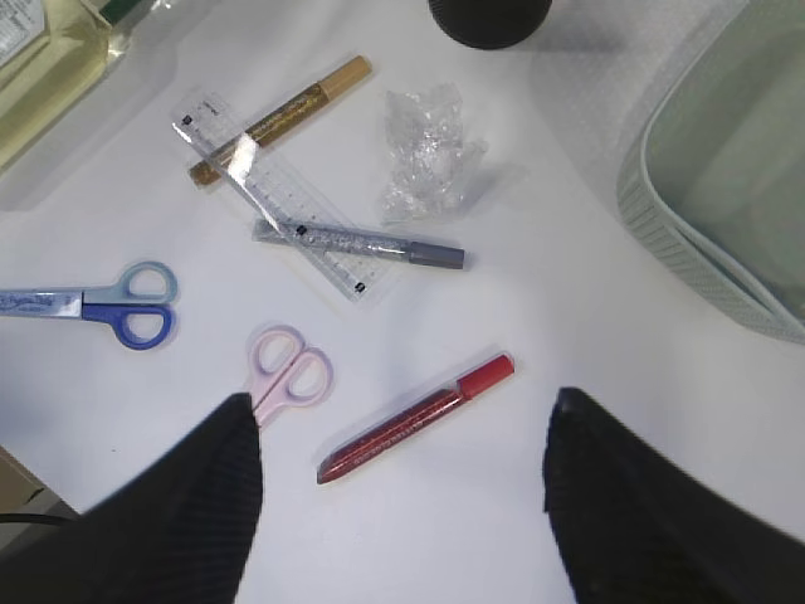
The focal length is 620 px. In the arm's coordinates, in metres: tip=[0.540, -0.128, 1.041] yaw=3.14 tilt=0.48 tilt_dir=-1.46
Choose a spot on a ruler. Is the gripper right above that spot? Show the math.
Ruler: pixel (271, 208)
Going straight down, the gripper lands at: (416, 339)
Error right in the picture ≈ -0.089 m
Error up in the picture ≈ 0.082 m
Picture right, in the arm's axes = (cos(yaw), sin(yaw)) = (cos(3.14), sin(3.14)) = (-1.000, 0.002)
Picture up, in the arm's axes = (-sin(yaw), cos(yaw)) = (-0.002, -1.000)
Move = error right × picture right + error up × picture up = -0.089 × (-1.000, 0.002) + 0.082 × (-0.002, -1.000) = (0.089, -0.082) m
Target = tip + move = (0.540, -0.128) + (0.089, -0.082) = (0.629, -0.210) m
Distance to move = √(0.089² + (-0.082)²) = 0.121 m
Lined up (within 0.02 m)? 0.121 ≥ 0.02, so no
